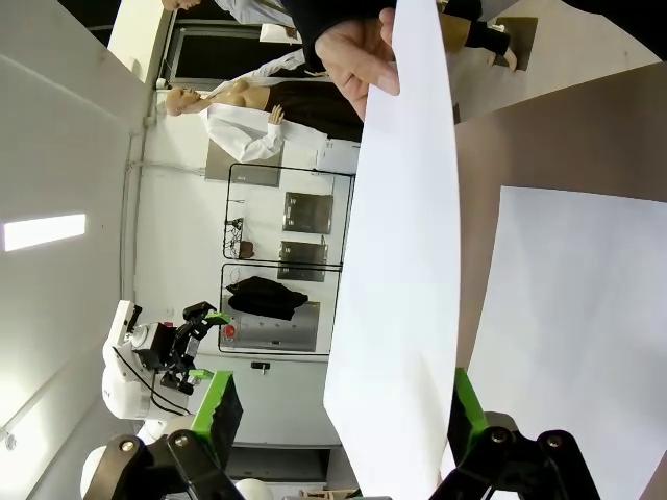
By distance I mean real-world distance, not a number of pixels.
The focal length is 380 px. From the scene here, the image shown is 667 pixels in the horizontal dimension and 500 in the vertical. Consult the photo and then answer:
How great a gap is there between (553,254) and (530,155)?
0.279 feet

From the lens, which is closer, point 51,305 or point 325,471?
point 51,305

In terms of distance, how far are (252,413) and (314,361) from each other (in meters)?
1.099

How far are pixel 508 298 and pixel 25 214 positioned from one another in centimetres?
270.3

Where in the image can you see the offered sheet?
(401, 260)

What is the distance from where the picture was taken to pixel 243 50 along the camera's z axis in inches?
154.53

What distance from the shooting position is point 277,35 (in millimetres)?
2260

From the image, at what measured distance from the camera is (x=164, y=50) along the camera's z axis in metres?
3.649

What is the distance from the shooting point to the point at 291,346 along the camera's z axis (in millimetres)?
4565

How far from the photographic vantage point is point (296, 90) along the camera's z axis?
6.195 feet

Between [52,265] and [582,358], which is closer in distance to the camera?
[582,358]

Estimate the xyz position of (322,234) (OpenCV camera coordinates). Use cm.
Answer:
(-16.1, -31.7, 436.9)

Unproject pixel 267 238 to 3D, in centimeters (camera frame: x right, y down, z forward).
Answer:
(-79.9, -27.9, 429.7)

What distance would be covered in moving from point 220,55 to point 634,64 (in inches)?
168.99

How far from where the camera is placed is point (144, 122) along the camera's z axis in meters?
3.787

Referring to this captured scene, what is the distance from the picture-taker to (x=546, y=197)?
0.807 ft

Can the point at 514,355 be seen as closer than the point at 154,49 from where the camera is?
Yes

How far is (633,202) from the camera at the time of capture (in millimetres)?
166
